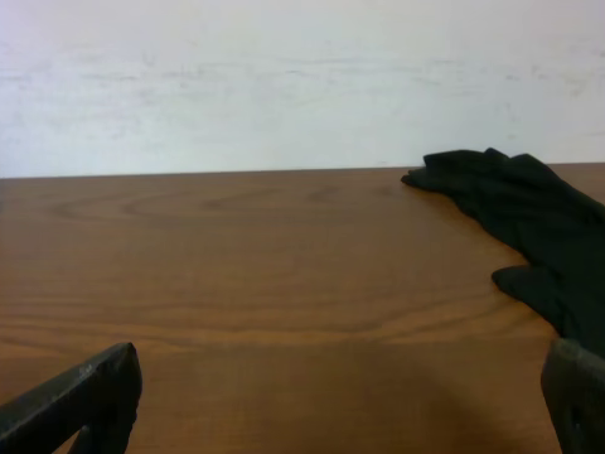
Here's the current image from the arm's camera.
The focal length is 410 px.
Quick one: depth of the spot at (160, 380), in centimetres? 30.7 centimeters.
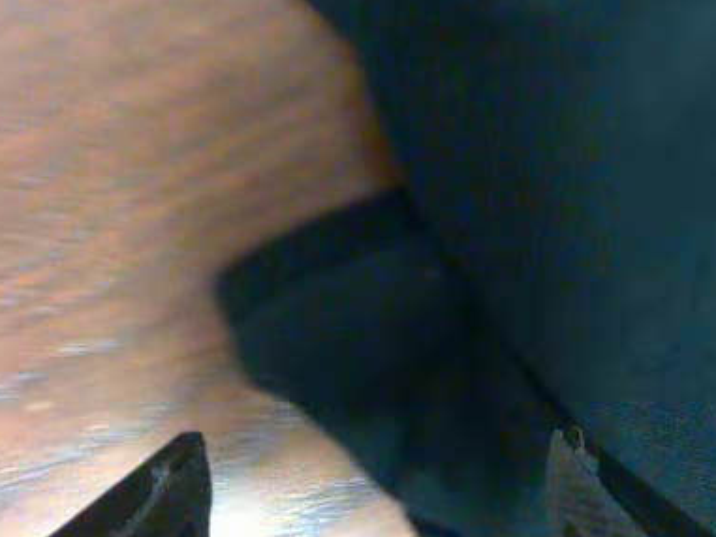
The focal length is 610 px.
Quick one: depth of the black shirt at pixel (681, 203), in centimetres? 14.5 centimeters.
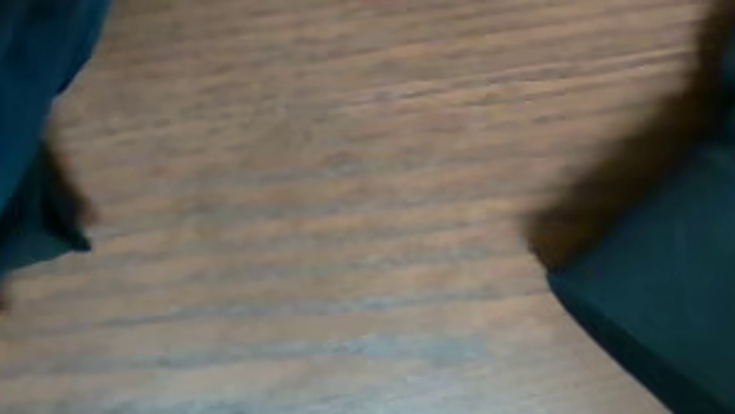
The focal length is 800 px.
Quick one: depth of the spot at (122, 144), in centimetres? 26.7 centimeters.
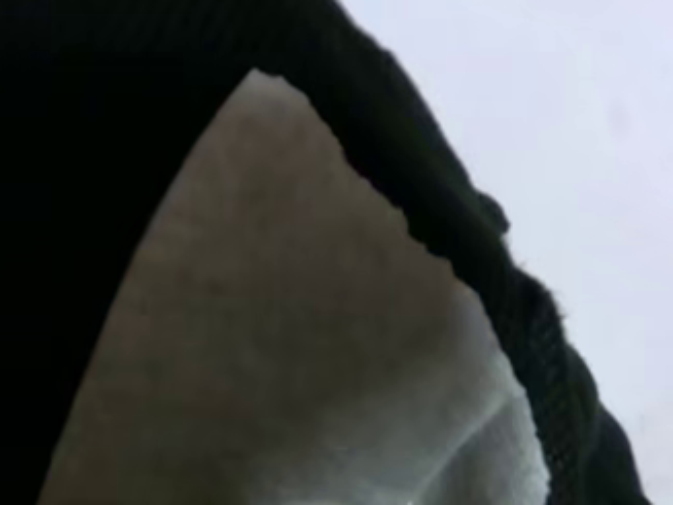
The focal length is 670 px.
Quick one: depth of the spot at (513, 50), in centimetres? 23.2 centimeters.
